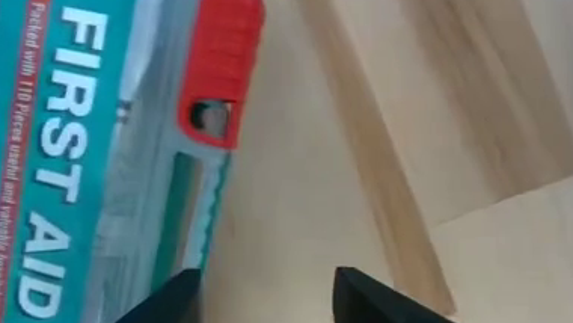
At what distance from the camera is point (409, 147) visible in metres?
0.14

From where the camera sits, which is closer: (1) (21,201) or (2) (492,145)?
(1) (21,201)

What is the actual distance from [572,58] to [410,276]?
0.07m

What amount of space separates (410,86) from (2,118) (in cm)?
10.6

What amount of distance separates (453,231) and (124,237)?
92 millimetres

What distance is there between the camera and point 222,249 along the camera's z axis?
0.493 feet

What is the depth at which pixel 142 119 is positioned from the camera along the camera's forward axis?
0.10 meters

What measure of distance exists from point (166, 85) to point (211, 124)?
0.01m

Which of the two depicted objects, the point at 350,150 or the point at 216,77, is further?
the point at 350,150

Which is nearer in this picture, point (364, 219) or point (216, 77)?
point (216, 77)

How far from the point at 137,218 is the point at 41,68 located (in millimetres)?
39

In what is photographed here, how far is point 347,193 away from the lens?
146 millimetres

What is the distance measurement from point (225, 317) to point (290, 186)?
0.153ft

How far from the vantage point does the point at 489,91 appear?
5.60 inches

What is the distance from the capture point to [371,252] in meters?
0.15

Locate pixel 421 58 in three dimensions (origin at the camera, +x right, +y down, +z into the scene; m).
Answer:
(0.037, -0.028, 0.143)

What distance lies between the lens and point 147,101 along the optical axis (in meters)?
0.10

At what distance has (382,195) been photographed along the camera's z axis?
0.478ft

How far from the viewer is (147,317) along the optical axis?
7.5 centimetres

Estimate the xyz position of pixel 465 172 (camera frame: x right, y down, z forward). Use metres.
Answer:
(0.049, 0.004, 0.144)

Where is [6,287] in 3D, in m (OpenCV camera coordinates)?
(-0.066, 0.030, 0.107)
